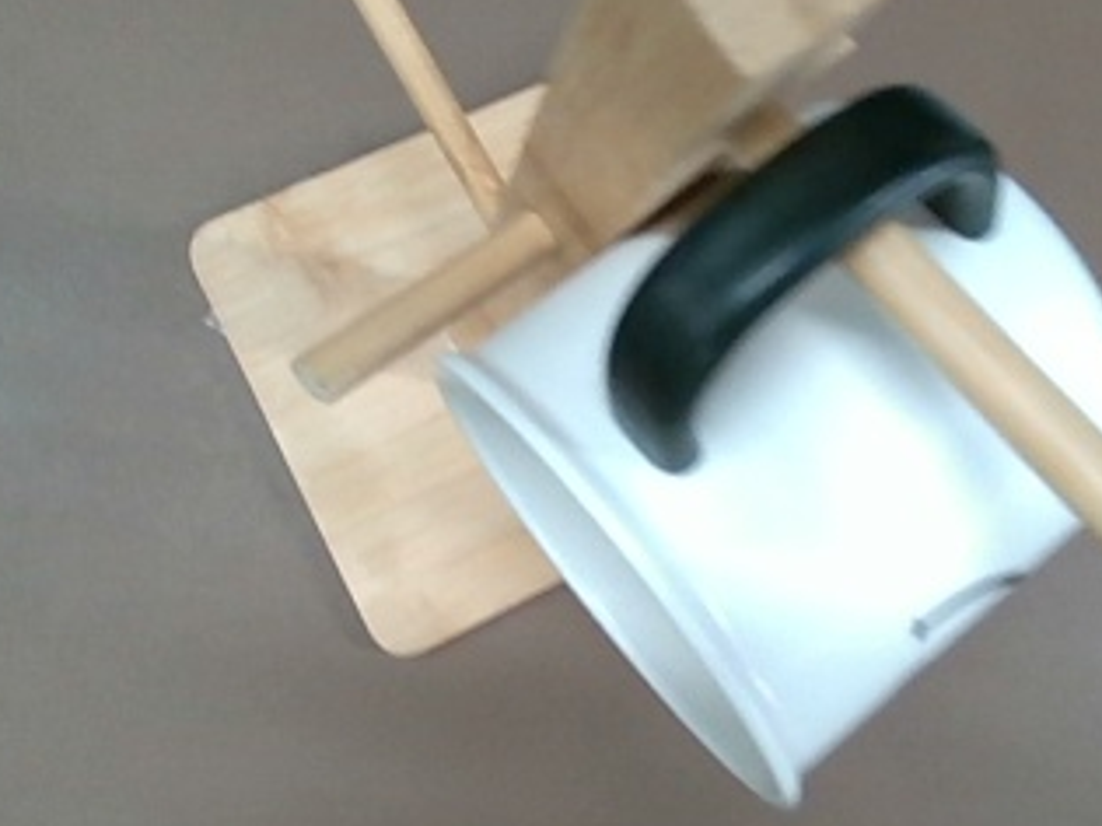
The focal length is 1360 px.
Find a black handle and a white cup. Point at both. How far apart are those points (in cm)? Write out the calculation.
Black handle: pixel (897, 148), depth ≈ 17.1 cm
White cup: pixel (781, 582), depth ≈ 19.5 cm
Gap across the image ≈ 5.9 cm
Depth gap = 19.5 - 17.1 = 2.4 cm
Distance = √(gap across the image² + depth gap²) = √(5.9² + 2.4²) = 6.4 cm
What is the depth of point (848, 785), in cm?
49.5
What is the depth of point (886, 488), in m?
0.199
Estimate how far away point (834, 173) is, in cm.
16.8
